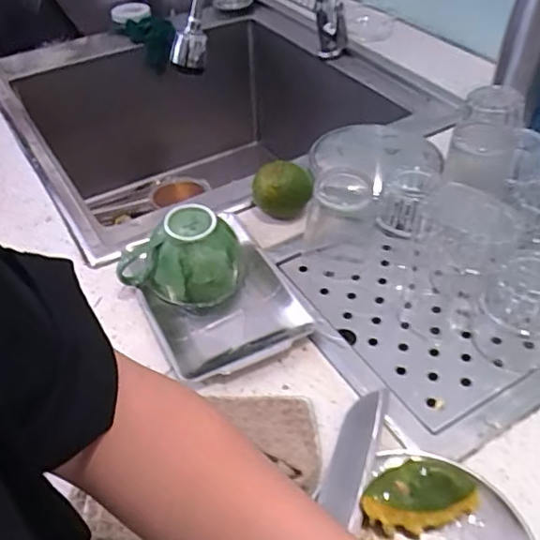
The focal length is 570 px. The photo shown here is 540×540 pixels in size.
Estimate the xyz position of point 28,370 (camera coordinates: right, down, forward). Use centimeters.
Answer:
(-10.4, 4.3, 24.7)

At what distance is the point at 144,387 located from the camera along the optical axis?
292 millimetres

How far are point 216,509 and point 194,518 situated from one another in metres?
0.01

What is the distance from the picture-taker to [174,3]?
4.444ft

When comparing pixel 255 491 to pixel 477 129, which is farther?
pixel 477 129

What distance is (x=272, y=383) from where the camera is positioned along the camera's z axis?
1.680ft

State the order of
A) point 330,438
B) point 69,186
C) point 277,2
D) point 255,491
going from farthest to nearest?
point 277,2 > point 69,186 > point 330,438 > point 255,491

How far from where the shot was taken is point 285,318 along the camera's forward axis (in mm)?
562

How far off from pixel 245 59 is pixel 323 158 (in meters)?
0.54

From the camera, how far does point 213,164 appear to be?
138.8cm

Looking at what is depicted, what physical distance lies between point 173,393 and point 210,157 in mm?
1153

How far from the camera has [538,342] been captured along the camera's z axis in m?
0.52

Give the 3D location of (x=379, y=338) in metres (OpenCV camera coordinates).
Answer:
(0.104, 0.066, 0.547)

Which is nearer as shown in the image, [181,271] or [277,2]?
[181,271]

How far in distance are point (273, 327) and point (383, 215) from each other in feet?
0.63

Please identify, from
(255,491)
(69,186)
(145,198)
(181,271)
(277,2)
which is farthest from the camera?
(277,2)

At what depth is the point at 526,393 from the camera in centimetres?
49.5

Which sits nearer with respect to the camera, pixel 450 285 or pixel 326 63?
pixel 450 285

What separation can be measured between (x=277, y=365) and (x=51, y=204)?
377mm

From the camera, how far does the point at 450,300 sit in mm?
572

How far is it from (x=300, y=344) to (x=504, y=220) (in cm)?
22.8

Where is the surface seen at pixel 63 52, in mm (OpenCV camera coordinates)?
(-501, -529, 1392)

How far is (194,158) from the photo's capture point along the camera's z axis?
141.7cm
